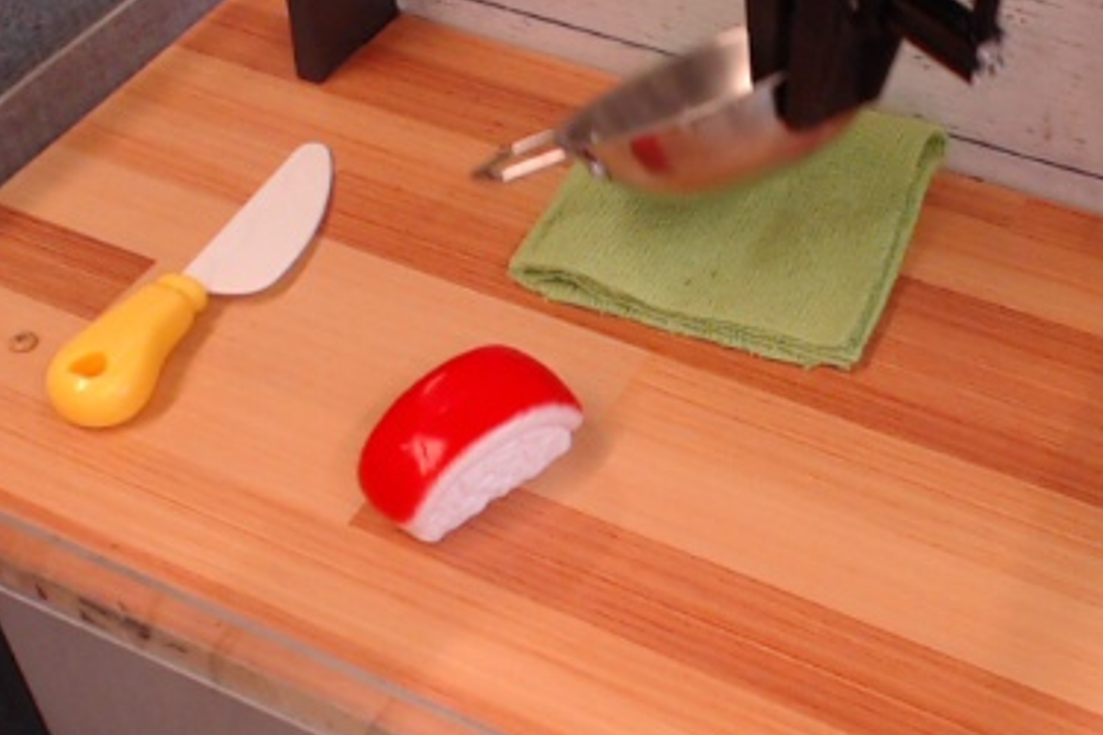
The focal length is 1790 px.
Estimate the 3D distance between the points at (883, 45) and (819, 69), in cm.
2.3
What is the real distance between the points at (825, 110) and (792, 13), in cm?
2.5
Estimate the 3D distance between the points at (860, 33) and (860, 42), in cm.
0.3
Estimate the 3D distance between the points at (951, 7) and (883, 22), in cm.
1.8
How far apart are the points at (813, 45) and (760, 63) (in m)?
0.025
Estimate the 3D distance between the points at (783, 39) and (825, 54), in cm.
2.1
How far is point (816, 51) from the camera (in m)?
0.424
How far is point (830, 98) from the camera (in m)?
0.430
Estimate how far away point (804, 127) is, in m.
0.444
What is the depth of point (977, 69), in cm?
39.7
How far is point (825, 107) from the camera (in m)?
0.433
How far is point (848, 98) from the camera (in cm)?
44.3
